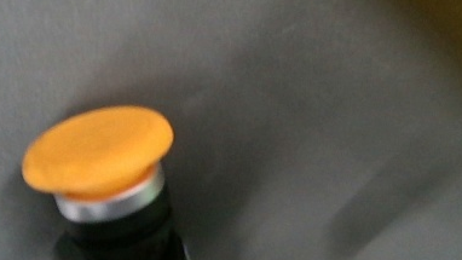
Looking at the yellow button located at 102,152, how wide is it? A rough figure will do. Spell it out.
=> Forty millimetres
